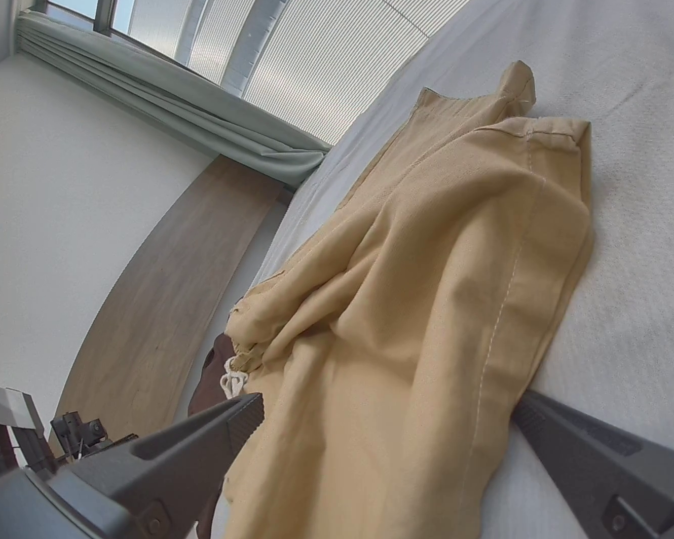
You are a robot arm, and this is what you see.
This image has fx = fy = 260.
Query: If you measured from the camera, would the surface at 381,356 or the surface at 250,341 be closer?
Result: surface at 381,356
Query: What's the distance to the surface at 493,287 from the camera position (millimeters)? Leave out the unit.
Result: 73
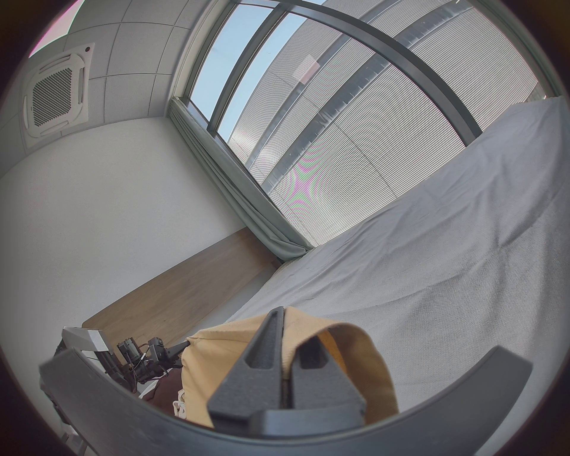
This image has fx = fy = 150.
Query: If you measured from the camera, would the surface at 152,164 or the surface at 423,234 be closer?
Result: surface at 423,234
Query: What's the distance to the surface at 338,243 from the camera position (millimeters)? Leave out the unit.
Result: 803
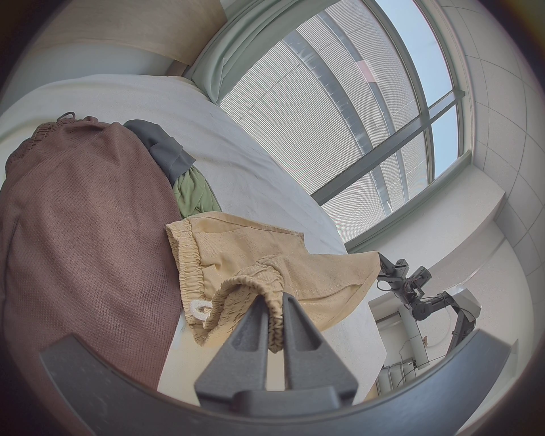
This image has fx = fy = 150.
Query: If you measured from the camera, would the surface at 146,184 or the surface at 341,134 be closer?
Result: surface at 146,184
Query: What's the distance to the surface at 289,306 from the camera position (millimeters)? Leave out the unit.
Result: 71
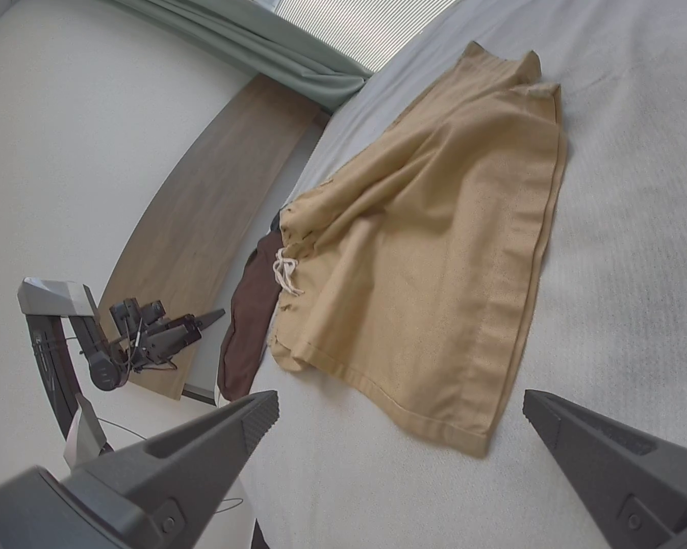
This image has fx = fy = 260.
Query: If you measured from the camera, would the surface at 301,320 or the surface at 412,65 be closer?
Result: surface at 301,320
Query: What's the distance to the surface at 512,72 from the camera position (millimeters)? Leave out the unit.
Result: 136
